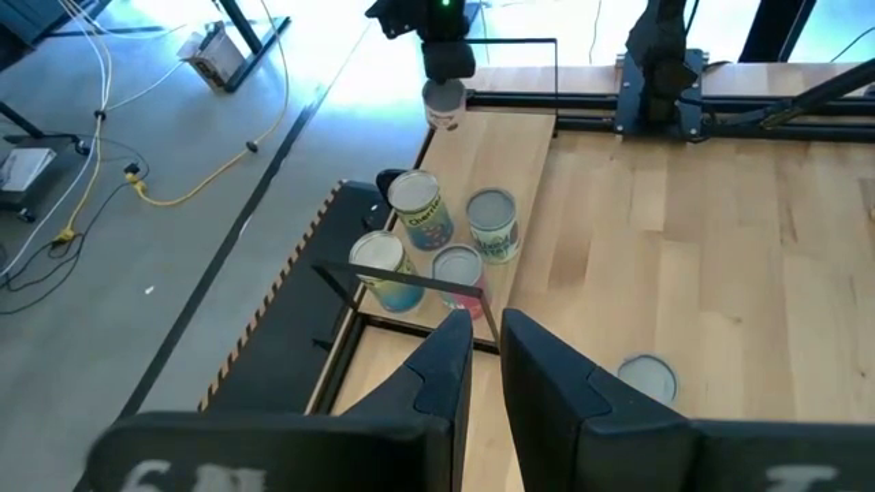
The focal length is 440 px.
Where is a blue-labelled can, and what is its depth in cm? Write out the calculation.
Pixel: (490, 211)
Edge pixels: (488, 189), (499, 262)
Apparent size = sqrt((499 - 488)**2 + (262 - 189)**2) = 74 px
Physical size ~ 9.7 cm
Depth = focal length * physical size / apparent size = 440 * 9.7 / 74 = 57.7 cm
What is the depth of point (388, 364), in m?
0.603
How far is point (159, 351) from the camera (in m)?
1.747
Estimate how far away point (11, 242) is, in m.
2.343
